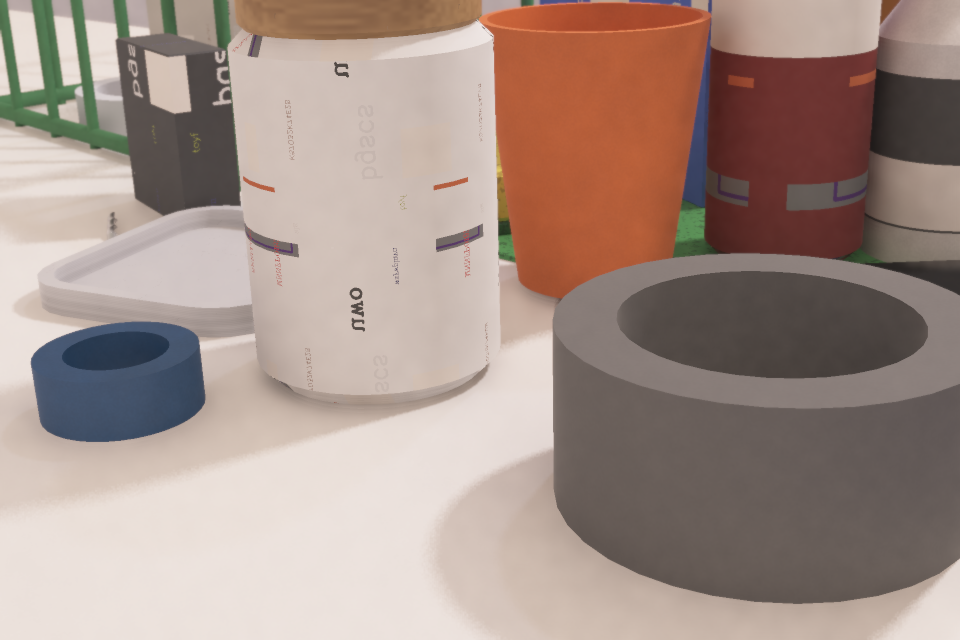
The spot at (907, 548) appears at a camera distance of 289 mm.
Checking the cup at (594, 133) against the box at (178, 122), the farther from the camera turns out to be the box.
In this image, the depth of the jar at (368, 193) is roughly 368 mm.
